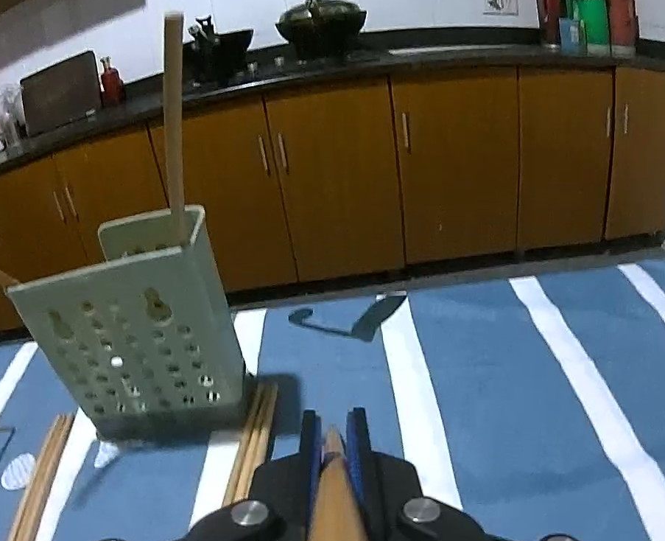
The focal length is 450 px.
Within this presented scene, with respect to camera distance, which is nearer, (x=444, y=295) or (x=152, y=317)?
(x=152, y=317)

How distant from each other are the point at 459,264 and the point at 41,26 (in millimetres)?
2132

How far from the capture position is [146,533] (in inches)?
8.91

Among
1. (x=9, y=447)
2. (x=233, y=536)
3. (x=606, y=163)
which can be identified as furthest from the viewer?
(x=606, y=163)

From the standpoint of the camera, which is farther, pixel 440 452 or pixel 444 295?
pixel 444 295

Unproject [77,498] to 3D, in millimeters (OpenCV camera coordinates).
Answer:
(-180, 155, 251)

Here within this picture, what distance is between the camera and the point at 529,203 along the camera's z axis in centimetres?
147.7

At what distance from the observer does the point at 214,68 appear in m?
1.42

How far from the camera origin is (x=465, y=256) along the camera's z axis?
1.58 metres

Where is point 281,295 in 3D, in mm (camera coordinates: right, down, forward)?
(-186, 92, 1653)

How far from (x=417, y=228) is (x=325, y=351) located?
1215 mm

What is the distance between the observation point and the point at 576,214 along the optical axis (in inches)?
58.85

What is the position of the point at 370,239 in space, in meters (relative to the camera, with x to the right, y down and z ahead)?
(0.130, -0.105, 1.544)

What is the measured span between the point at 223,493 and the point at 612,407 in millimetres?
270

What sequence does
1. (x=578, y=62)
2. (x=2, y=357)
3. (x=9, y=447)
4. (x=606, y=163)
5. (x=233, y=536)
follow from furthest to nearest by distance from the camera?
(x=606, y=163) → (x=578, y=62) → (x=2, y=357) → (x=9, y=447) → (x=233, y=536)

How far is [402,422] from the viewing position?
0.29 meters

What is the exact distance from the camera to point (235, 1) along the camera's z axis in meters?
1.61

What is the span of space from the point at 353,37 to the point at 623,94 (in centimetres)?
97.5

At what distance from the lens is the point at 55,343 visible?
0.25 m

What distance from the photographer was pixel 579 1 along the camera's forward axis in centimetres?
142.6

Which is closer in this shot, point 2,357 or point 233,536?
point 233,536

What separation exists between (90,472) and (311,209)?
1.26 m

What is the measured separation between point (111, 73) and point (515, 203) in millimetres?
1698
